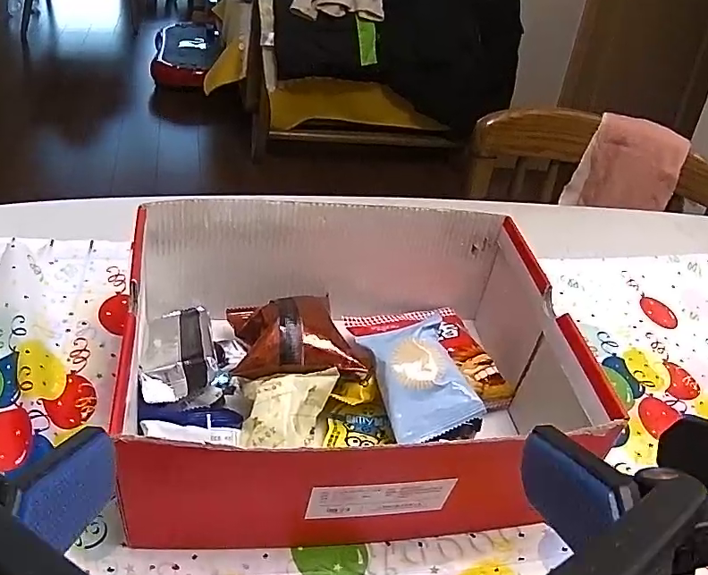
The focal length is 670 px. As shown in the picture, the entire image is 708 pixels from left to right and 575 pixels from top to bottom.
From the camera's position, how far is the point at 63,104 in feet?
7.896

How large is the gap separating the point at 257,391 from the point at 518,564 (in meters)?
0.201

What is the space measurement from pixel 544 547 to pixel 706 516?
34.8 centimetres

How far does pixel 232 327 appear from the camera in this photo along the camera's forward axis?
1.626 ft

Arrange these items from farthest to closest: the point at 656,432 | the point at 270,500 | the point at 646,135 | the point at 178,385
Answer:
the point at 646,135, the point at 656,432, the point at 178,385, the point at 270,500

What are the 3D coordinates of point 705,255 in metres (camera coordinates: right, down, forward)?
(0.413, -0.036, 0.707)

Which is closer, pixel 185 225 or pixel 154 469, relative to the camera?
pixel 154 469

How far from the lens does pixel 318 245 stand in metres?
0.499

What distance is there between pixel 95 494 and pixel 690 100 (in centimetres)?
298.5

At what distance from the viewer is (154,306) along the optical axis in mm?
502

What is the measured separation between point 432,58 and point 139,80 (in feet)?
4.417

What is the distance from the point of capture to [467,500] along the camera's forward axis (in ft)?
1.218

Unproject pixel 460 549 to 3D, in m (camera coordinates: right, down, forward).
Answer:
(0.068, 0.165, 0.396)

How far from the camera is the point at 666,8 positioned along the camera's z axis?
225.8 centimetres

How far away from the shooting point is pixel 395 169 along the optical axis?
2.290 m

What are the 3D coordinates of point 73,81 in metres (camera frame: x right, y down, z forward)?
(-1.182, -0.872, 2.569)

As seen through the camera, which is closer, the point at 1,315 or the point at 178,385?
the point at 178,385

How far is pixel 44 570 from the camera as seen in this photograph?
0.068 m

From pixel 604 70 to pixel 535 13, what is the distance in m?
0.411

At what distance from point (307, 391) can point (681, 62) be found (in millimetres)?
2636

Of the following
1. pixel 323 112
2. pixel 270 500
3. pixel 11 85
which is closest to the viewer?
pixel 270 500

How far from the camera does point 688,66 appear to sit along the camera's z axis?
245.0 cm

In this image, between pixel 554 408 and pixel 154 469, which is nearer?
pixel 154 469
